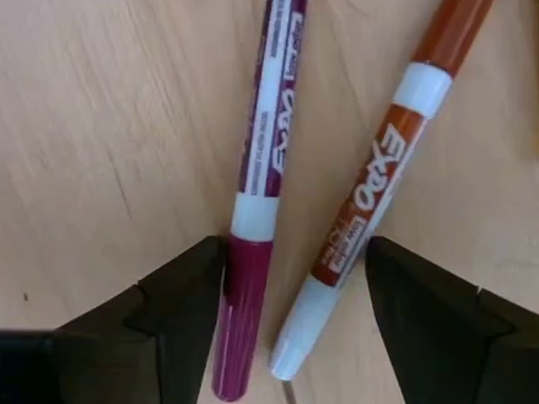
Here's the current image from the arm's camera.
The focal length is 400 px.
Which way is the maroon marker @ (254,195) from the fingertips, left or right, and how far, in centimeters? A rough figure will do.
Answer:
1 centimeter to the left
